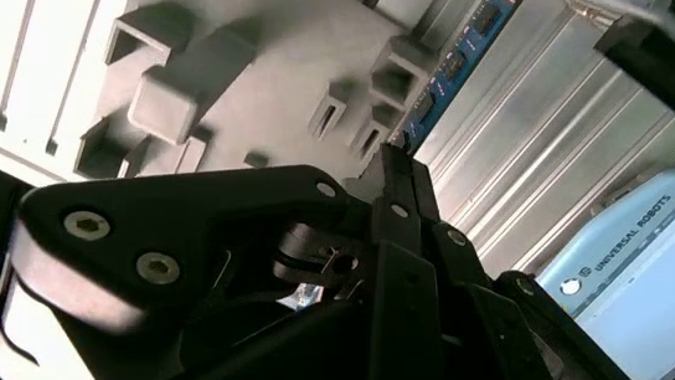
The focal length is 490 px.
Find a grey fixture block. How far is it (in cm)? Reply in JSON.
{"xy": [161, 25], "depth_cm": 32.5}
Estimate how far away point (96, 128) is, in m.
0.362
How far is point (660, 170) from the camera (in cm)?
36.2
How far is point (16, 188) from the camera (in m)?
1.275
